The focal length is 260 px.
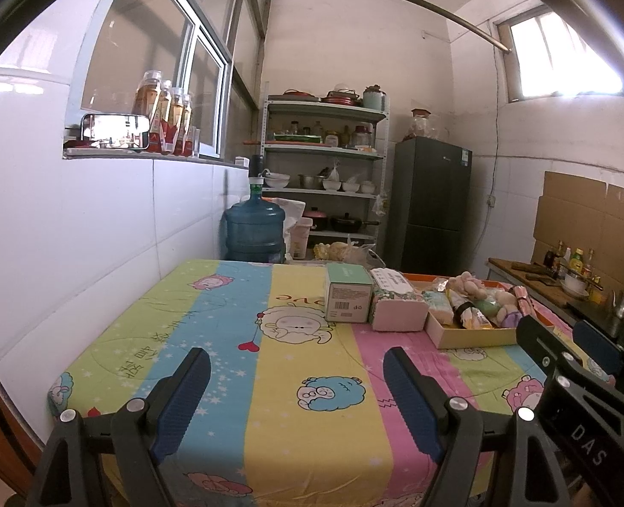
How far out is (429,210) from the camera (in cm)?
196.4

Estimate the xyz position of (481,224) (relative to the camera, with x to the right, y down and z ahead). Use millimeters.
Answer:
(1494, -291, 1960)

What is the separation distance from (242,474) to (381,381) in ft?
0.600

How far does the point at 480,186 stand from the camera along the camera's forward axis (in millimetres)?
1956

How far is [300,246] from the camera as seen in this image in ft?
5.339

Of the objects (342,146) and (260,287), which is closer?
(260,287)

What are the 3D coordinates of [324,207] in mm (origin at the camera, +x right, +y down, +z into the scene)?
(117, -413, 2348)

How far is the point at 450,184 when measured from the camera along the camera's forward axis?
6.183 feet

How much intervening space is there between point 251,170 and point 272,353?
0.934 meters

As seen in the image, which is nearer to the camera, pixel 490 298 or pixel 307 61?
pixel 490 298

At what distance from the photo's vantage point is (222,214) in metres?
1.077

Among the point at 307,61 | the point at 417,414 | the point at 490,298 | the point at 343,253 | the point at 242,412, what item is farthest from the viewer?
the point at 307,61

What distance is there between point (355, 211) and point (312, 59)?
1598 millimetres

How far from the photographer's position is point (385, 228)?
2435mm

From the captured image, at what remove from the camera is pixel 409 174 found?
1960mm

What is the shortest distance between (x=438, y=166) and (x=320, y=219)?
1.083 meters

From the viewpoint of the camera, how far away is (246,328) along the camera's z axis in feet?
1.174

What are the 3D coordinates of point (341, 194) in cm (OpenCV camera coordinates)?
(23.6, -47.8, 208.3)

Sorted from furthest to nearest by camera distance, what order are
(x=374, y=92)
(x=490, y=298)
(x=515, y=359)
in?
(x=374, y=92)
(x=490, y=298)
(x=515, y=359)

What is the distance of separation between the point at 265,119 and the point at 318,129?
572 mm

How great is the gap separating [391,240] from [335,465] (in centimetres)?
228.1

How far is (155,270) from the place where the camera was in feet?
1.662

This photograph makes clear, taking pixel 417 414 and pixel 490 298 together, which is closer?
pixel 417 414
